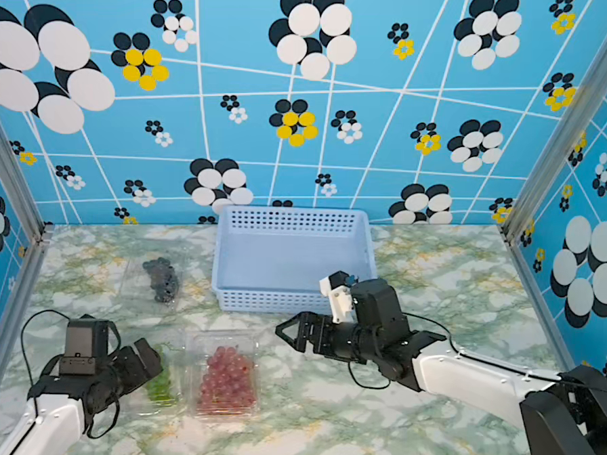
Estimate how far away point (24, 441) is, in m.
0.520
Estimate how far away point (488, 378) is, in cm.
56.1
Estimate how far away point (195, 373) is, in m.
0.944
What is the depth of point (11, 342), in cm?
105.5
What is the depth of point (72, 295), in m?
1.109
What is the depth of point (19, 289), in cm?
117.3
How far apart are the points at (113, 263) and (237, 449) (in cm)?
52.4
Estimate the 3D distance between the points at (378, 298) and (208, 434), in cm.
41.0
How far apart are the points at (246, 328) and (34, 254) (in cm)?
58.2
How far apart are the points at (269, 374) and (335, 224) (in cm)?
40.5
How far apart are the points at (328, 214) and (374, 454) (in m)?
0.541
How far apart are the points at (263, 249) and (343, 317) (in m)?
0.406
